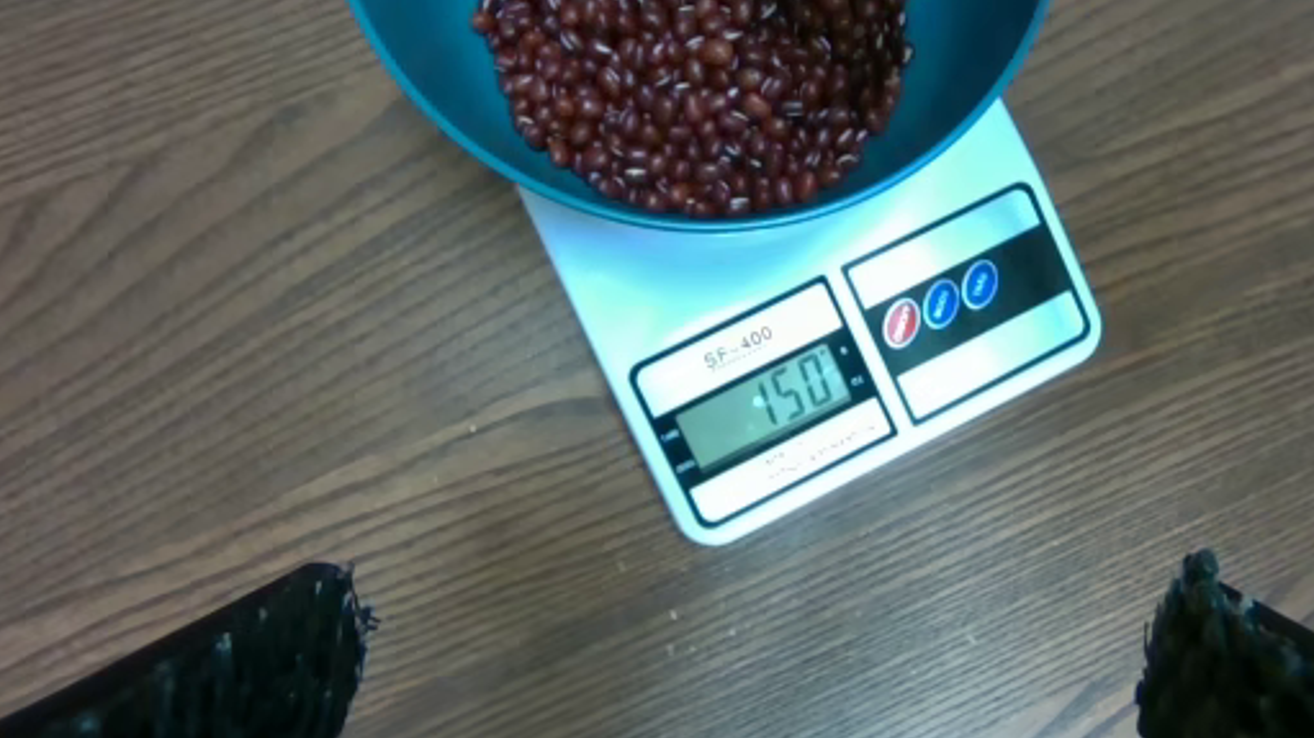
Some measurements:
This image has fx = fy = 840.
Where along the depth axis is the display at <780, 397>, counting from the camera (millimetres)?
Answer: The camera is 260 mm from the display at <780, 397>.
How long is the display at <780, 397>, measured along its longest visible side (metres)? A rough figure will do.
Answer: Somewhere around 0.05 m.
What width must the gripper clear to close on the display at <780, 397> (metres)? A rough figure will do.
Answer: Close to 0.02 m.
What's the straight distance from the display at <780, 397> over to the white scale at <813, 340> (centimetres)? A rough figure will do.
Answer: I'd say 2 cm.
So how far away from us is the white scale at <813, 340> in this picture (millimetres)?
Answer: Somewhere near 261 mm.
